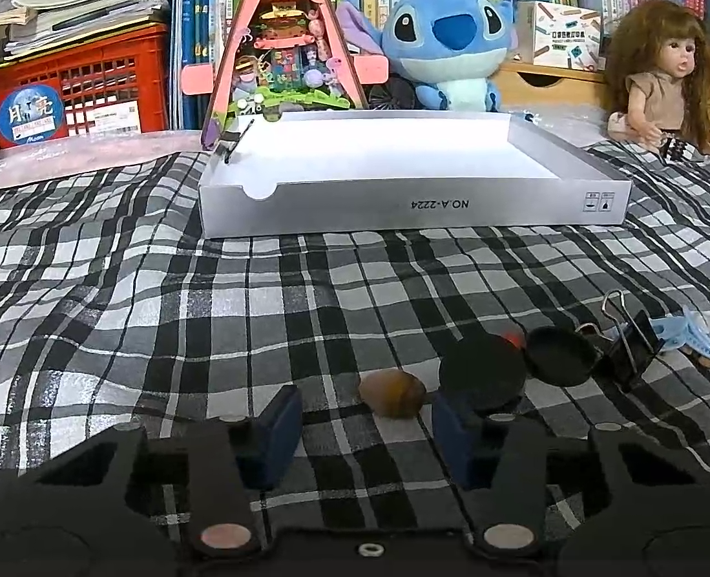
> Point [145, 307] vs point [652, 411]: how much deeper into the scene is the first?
roughly 5.3 centimeters
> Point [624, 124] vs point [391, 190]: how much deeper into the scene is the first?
roughly 26.1 centimeters
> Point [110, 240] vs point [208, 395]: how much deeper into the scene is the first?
roughly 9.8 centimeters
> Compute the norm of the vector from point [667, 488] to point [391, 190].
roughly 24.3 centimeters
